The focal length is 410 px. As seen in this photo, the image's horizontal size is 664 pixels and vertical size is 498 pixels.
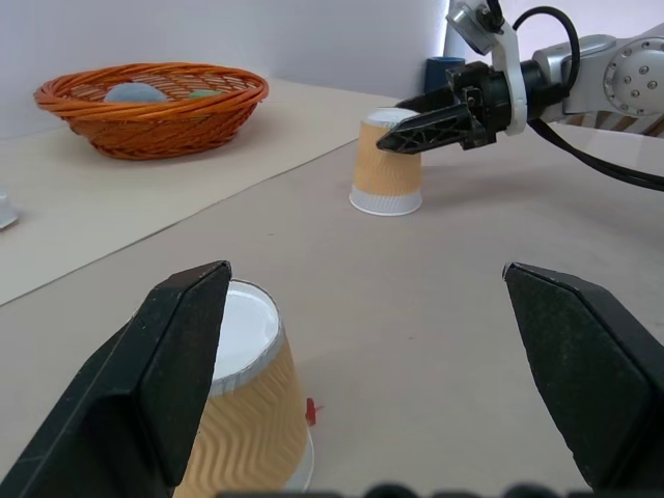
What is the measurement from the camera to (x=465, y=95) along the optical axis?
33.4 centimetres

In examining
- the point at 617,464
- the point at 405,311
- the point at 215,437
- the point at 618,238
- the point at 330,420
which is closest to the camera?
the point at 617,464

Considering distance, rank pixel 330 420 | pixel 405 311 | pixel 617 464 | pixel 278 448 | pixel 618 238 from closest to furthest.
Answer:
pixel 617 464
pixel 278 448
pixel 330 420
pixel 405 311
pixel 618 238

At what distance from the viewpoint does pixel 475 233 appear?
1.157 ft

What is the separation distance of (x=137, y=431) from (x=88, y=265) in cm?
30.2

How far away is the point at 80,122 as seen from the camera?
448mm

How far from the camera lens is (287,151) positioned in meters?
0.517

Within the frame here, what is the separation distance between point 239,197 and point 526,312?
0.354 meters

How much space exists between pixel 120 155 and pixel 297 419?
44.0cm

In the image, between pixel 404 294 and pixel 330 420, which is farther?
pixel 404 294

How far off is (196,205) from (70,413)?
35.9 cm

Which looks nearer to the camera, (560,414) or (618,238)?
(560,414)

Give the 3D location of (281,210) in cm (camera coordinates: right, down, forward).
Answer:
(-4.8, -3.9, 39.1)

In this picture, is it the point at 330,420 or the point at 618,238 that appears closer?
the point at 330,420

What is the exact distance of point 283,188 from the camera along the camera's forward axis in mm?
431

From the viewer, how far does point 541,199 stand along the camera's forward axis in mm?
407

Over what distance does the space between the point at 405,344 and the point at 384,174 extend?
7.03 inches

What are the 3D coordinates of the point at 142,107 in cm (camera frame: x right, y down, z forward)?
(-20.0, -15.2, 42.8)

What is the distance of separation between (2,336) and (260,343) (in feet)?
0.706

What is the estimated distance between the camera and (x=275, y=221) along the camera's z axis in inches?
14.63

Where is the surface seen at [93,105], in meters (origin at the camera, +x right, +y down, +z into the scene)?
(-0.253, -0.155, 0.430)

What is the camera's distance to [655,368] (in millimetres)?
60

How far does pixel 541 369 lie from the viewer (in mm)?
86
